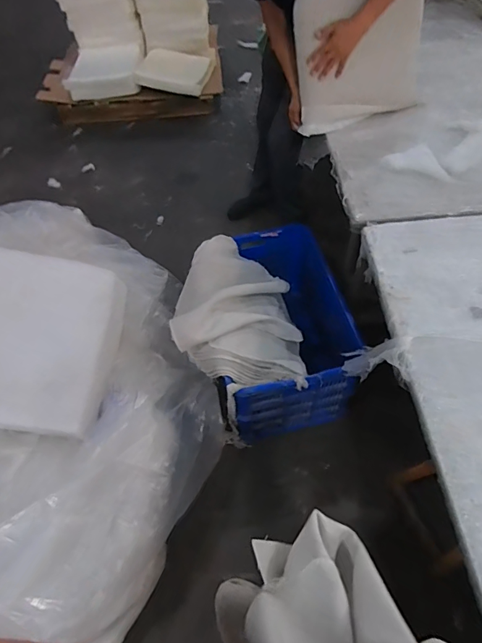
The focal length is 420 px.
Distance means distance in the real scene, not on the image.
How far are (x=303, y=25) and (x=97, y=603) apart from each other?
153.7 cm

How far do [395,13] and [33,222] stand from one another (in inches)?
50.44

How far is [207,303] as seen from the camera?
1.220 meters

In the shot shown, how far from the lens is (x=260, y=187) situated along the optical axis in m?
1.929

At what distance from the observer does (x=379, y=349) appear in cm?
98.6

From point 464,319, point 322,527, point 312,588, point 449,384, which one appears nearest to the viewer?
point 312,588

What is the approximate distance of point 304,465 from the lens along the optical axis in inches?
56.77

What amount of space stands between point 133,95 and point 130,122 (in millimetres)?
197

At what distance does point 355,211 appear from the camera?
1.182 metres

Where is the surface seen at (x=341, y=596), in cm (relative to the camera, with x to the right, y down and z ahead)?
(12.2, 33.3, 50.9)

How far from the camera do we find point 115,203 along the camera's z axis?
2200 mm

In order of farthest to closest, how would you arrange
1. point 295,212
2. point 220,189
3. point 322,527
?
point 220,189, point 295,212, point 322,527

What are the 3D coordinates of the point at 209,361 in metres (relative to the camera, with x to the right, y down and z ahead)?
(-0.090, 0.117, 1.213)

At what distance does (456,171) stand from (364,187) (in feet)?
0.834

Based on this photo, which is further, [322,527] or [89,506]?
[89,506]

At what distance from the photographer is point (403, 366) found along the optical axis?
0.898 meters

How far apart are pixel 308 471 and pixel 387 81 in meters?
1.304

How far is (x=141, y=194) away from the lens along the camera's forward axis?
7.363 ft

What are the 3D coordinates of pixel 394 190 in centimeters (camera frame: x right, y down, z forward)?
(43.8, -37.3, 119.8)

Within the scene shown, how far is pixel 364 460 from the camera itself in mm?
1364

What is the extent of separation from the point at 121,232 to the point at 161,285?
28.75 inches

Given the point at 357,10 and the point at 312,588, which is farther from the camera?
the point at 357,10

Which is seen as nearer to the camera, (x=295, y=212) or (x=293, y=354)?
(x=293, y=354)
